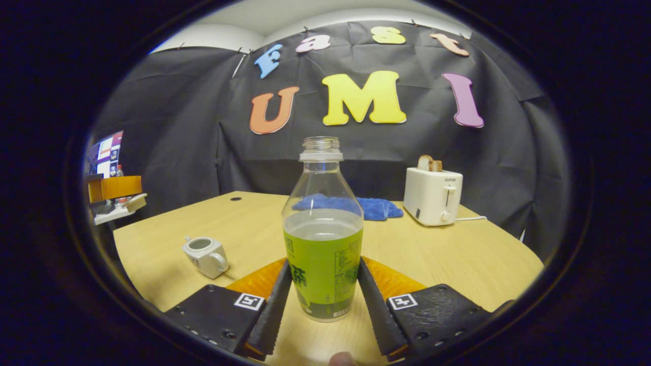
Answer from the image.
**Question:** How far is the surface at (307, 309) from me, looking through this camera?
**Answer:** Roughly 4.5 inches

**Question:** how about the surface at (380, 201), is it farther than 50 inches from the camera
Reply YES or NO.
**Answer:** NO

**Question:** Check: the surface at (405, 233) nearer than 40 inches to camera? Reply YES or NO.
**Answer:** YES

**Question:** What's the depth to the surface at (287, 285)?
**Answer:** Roughly 4.1 inches

**Question:** Range to the surface at (447, 190)?
**Answer:** Roughly 13.2 inches

